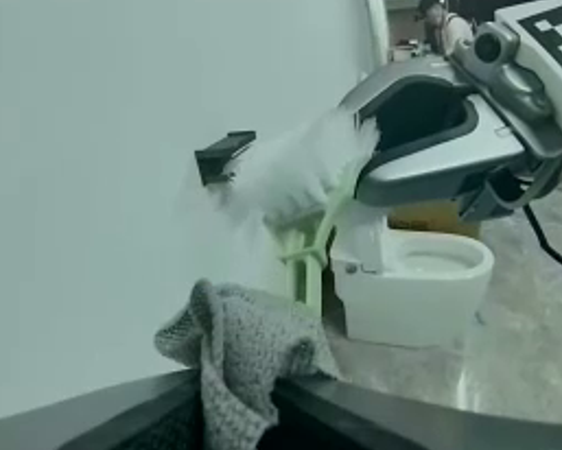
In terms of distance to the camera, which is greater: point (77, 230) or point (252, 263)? point (252, 263)
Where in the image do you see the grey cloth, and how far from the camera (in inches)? (235, 374), 3.8 in
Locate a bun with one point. no bun visible
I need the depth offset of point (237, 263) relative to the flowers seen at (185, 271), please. can't see any flowers
